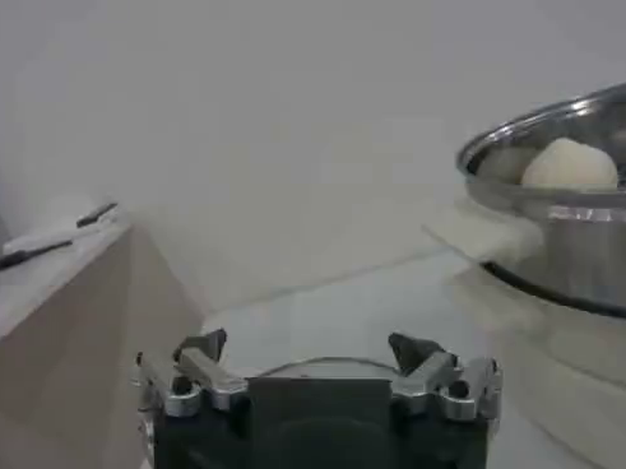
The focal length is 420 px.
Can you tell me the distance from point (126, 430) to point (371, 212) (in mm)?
619

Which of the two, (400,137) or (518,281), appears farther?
(400,137)

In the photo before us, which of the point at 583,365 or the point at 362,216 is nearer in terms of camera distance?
the point at 583,365

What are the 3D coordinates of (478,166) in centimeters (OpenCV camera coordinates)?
(14.1, -5.8, 36.8)

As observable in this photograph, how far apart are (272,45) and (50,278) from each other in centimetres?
41.3

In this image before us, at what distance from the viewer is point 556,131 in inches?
16.51

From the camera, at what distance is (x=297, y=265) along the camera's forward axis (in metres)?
0.685

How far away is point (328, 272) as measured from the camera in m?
0.688

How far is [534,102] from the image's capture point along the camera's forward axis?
610 millimetres

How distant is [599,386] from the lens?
0.274 m

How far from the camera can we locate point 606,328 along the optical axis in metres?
0.247

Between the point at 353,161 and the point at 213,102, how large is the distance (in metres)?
0.223

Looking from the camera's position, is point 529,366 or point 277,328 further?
point 277,328

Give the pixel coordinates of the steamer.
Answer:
(597, 241)

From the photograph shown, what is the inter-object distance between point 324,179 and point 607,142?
0.349 metres

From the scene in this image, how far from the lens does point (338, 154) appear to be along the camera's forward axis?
0.633 m

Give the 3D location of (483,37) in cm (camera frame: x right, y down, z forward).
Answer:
(23.0, -26.6, 58.1)

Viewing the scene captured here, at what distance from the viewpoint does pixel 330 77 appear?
599 mm
